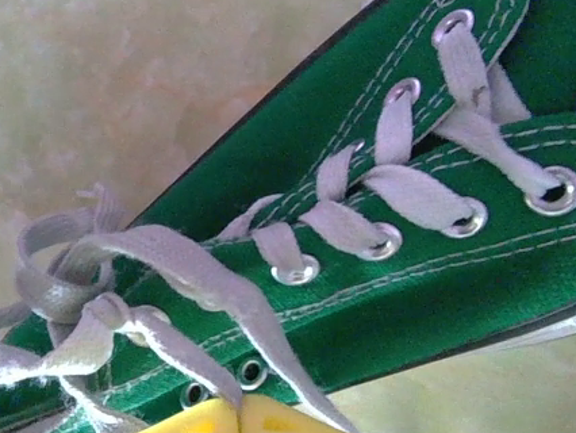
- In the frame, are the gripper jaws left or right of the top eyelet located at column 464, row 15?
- Left
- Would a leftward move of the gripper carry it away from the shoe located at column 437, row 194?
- Yes
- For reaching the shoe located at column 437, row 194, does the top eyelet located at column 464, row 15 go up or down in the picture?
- Down
